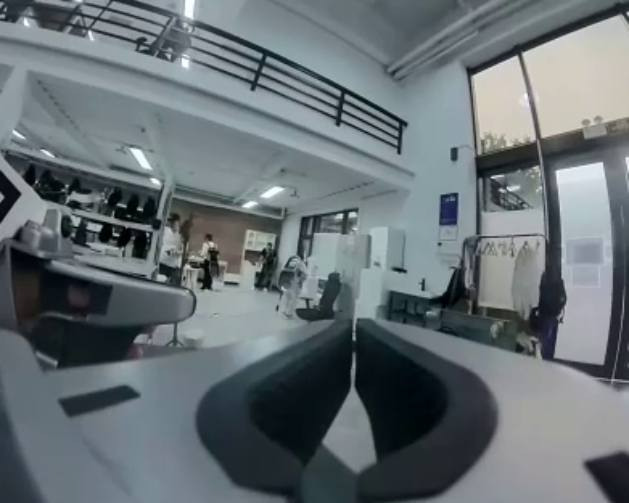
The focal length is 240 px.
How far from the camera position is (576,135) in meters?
1.580

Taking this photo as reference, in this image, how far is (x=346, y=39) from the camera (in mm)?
3246

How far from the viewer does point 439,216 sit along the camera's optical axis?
3145mm

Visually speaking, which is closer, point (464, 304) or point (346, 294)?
point (464, 304)

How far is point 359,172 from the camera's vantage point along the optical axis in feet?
10.713

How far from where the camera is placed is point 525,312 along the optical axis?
200.9 centimetres

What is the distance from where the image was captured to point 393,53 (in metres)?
3.573

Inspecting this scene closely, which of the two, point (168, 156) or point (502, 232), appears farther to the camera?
point (168, 156)

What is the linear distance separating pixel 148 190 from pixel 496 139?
14.836ft

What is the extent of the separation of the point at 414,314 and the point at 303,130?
2913 mm

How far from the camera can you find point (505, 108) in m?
2.424

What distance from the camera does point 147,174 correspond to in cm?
529.7

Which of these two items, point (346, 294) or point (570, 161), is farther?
point (346, 294)

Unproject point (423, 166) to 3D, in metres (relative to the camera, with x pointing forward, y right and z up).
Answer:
(3.447, 1.741, 1.329)

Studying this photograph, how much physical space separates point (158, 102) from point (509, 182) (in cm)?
430.0

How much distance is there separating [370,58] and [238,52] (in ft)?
8.562

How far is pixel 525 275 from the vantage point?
2035 mm

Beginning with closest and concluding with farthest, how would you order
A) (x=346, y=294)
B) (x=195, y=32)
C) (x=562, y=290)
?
1. (x=562, y=290)
2. (x=195, y=32)
3. (x=346, y=294)

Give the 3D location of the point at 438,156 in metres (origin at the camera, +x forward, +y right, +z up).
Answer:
(3.204, 1.890, 1.414)

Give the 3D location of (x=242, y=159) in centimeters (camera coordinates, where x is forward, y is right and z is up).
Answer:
(407.3, -132.2, 157.1)

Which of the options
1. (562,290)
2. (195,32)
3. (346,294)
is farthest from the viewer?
(346,294)

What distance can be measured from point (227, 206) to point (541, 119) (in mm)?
7369

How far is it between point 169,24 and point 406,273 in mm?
4829
